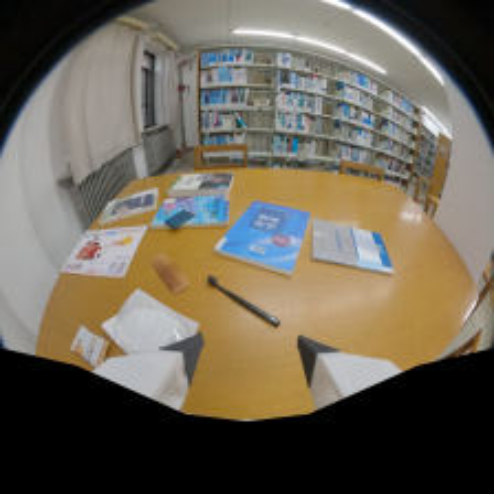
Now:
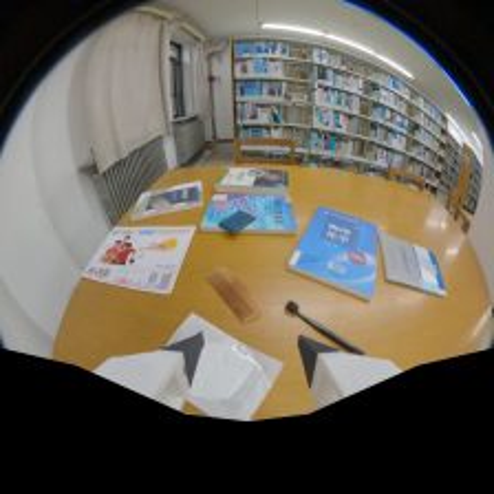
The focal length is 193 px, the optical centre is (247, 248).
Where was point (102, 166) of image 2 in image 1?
[77, 179]
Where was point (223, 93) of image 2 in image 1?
[191, 102]
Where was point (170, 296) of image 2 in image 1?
[124, 278]
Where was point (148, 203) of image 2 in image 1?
[113, 210]
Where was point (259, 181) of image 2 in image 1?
[204, 185]
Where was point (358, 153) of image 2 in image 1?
[322, 152]
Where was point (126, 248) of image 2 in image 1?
[95, 246]
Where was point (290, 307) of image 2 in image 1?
[210, 281]
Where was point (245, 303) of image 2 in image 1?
[176, 279]
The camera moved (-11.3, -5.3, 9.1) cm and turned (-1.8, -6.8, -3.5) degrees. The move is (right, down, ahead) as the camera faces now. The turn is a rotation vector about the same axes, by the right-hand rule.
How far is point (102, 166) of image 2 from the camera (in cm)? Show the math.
Match in image 1: (77, 179)
Lens distortion: too large to triangulate
Depth ≈ 105.1 cm
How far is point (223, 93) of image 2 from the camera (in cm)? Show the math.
Match in image 1: (191, 102)
Lens distortion: too large to triangulate
Depth ≈ 307.6 cm
